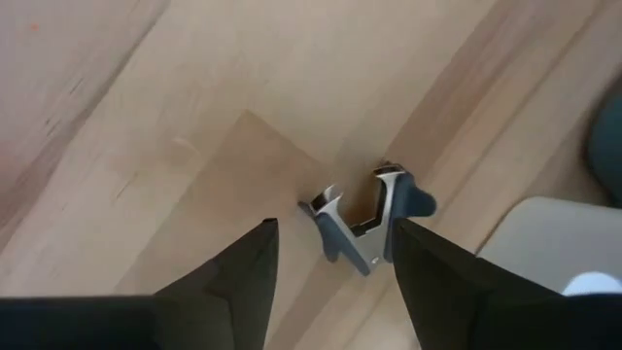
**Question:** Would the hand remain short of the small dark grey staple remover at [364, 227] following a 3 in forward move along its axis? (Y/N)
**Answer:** N

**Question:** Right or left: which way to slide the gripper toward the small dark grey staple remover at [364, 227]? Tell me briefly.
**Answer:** Right, judging by the image.

